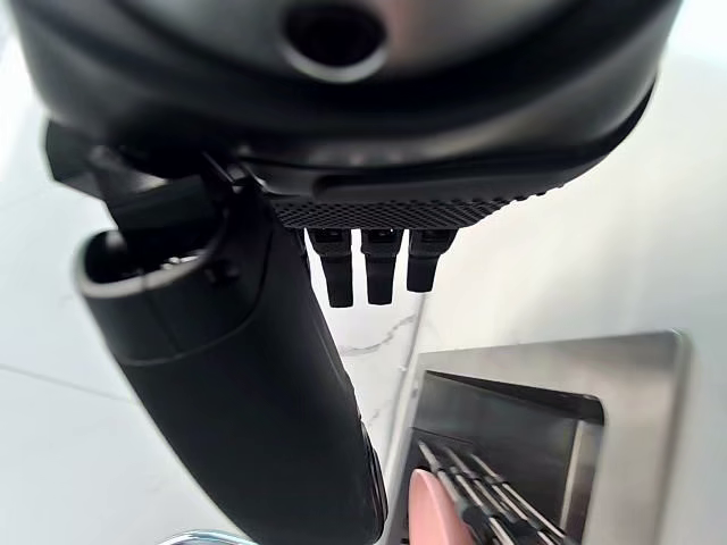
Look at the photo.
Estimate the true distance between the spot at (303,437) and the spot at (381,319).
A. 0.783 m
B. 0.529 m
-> B
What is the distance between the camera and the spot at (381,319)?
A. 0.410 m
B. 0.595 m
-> B
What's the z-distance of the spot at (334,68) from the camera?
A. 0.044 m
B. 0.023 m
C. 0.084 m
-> A
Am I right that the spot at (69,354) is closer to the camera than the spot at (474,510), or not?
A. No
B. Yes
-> A
